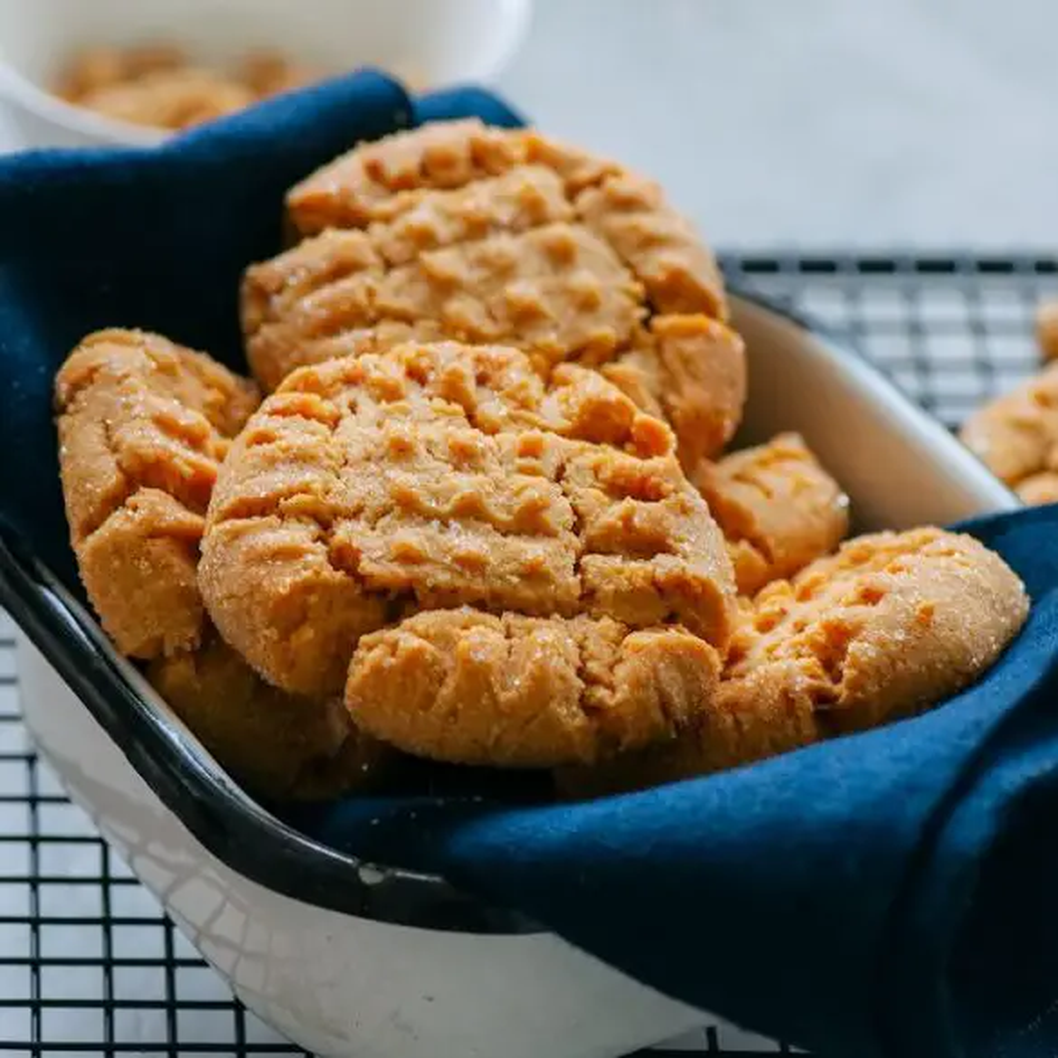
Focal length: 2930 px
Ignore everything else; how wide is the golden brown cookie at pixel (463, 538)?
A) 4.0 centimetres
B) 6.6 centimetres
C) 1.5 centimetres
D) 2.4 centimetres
B

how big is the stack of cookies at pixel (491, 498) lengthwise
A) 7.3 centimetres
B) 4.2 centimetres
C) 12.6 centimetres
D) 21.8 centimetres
C

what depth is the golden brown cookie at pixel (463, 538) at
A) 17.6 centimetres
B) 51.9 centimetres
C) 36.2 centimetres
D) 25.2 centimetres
C

